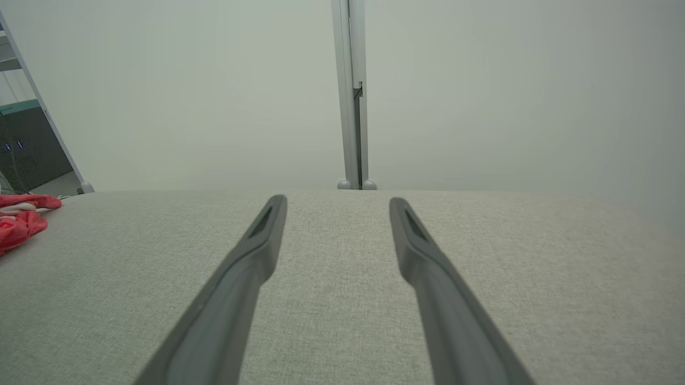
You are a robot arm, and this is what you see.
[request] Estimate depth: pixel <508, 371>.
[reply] Around 0.049 m.
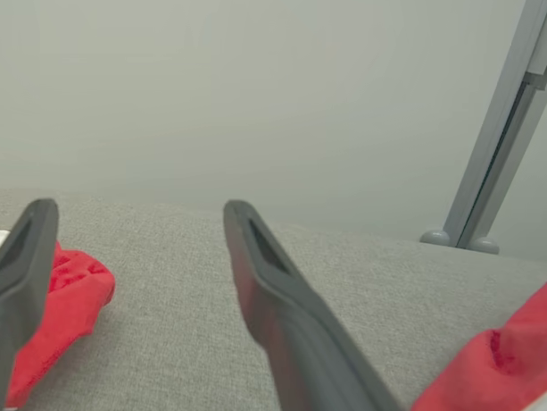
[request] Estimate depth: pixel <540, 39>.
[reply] Around 0.637 m.
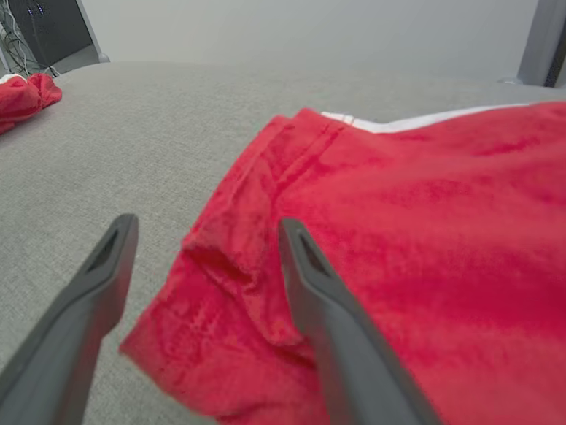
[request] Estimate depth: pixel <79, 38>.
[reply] Around 1.845 m.
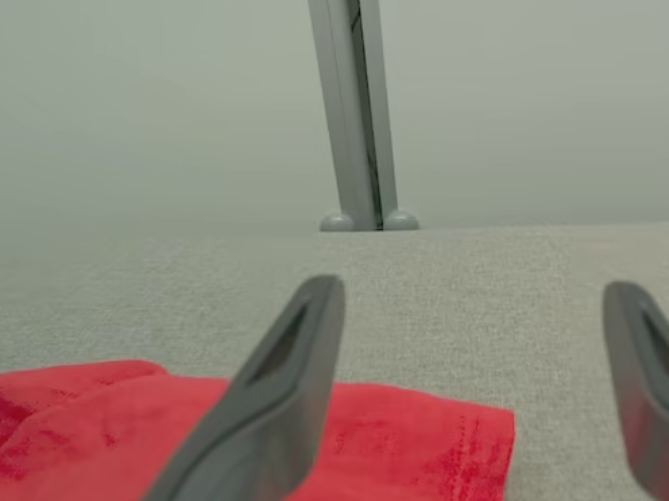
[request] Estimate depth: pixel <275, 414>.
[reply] Around 0.084 m.
